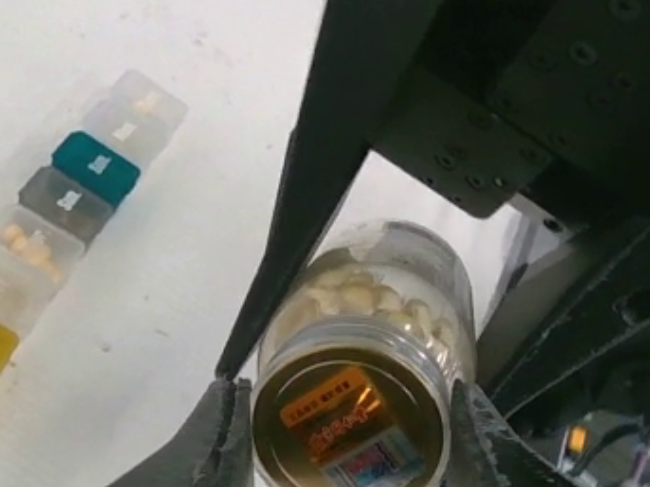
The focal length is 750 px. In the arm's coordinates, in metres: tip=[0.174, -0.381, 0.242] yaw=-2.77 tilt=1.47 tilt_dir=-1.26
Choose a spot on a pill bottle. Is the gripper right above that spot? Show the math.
Pill bottle: pixel (366, 347)
Spot straight below the gripper: (361, 398)
Error right in the picture ≈ -0.007 m
Error up in the picture ≈ 0.002 m
Picture right, in the arm's axes = (cos(yaw), sin(yaw)) = (cos(-2.77), sin(-2.77)) = (-0.932, -0.363)
Picture up, in the arm's axes = (-sin(yaw), cos(yaw)) = (0.363, -0.932)
Move = error right × picture right + error up × picture up = -0.007 × (-0.932, -0.363) + 0.002 × (0.363, -0.932) = (0.007, 0.001) m
Goal = tip + move = (0.174, -0.381) + (0.007, 0.001) = (0.181, -0.380) m
Distance to move = √(0.007² + 0.001²) = 0.007 m
Lined up (within 0.02 m)? 0.007 < 0.02, so yes
